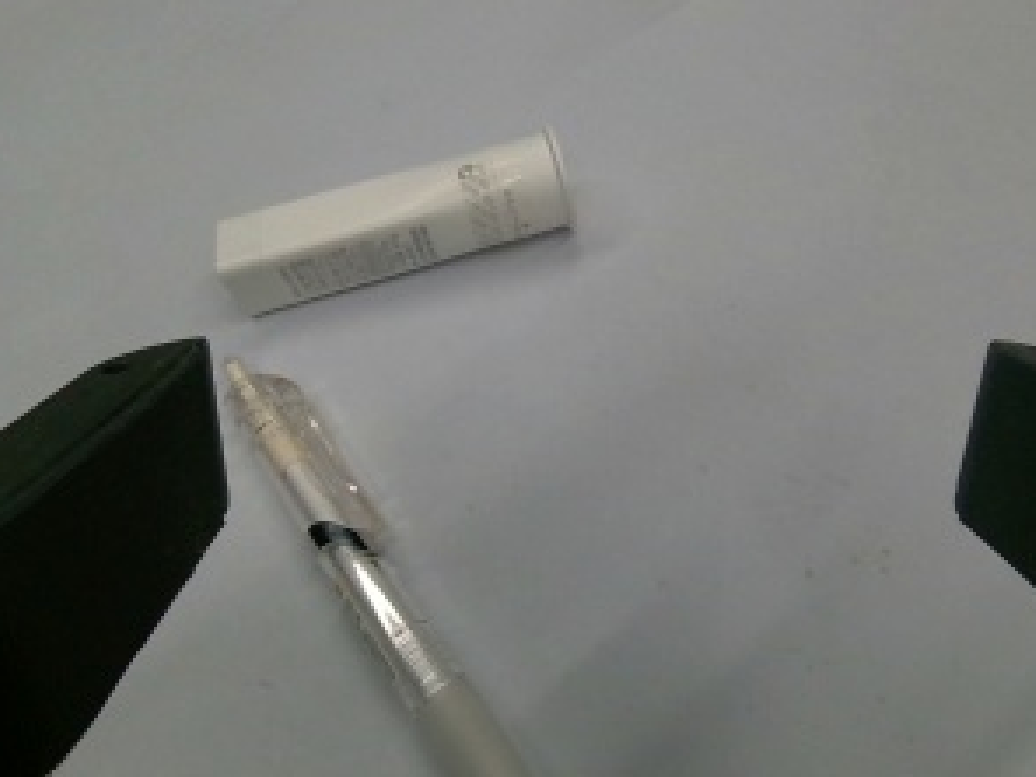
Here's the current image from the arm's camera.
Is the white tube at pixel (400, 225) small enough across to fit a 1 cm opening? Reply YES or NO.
NO
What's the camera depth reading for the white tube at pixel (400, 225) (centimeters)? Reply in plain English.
The distance between the lens and the white tube at pixel (400, 225) is 18.5 cm.
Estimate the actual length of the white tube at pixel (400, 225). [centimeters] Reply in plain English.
Along its longest axis, the white tube at pixel (400, 225) measures 8.7 cm.
